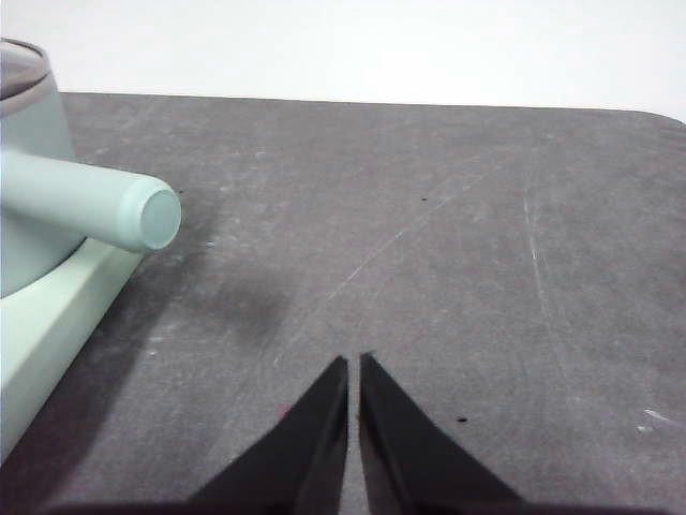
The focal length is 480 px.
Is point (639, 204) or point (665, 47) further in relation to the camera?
point (665, 47)

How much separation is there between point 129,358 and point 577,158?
48.9 cm

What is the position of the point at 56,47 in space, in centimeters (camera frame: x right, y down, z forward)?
(-40.4, -28.5, 66.2)

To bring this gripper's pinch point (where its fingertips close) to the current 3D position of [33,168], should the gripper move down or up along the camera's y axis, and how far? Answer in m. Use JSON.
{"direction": "up", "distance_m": 0.066}

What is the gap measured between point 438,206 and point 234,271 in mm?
195

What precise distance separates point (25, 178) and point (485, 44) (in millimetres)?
588

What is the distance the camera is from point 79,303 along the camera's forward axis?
0.790 ft

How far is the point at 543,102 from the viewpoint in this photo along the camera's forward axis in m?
0.68

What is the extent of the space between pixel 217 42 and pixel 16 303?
1.720 feet

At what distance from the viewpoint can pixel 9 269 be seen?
228 millimetres

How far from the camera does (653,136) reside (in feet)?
1.99

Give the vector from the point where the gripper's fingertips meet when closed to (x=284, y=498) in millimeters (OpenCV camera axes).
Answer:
(-10, 4, -56)

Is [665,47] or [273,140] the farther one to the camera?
[665,47]

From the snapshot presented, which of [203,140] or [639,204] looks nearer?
[639,204]

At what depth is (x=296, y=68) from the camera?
66.4 cm

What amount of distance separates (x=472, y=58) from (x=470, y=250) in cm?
37.9

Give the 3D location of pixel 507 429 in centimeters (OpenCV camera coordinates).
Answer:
(7.9, 8.8, 24.5)

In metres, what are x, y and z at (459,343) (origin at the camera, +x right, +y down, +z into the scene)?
(0.065, 0.053, 0.294)

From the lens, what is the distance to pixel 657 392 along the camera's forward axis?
26.8cm

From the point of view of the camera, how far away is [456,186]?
1.549 ft

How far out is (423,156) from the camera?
53.1 cm

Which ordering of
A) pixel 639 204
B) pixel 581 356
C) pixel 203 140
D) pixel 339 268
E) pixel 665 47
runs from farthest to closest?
pixel 665 47
pixel 203 140
pixel 639 204
pixel 339 268
pixel 581 356

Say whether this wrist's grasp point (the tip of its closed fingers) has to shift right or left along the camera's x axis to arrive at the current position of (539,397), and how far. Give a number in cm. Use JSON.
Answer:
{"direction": "right", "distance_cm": 10.1}

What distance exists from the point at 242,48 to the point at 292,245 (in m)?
0.40

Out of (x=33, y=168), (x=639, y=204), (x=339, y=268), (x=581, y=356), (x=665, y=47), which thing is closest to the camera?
(x=33, y=168)

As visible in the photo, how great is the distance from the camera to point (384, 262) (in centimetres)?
36.2

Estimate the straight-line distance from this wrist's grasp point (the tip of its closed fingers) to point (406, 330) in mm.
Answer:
182
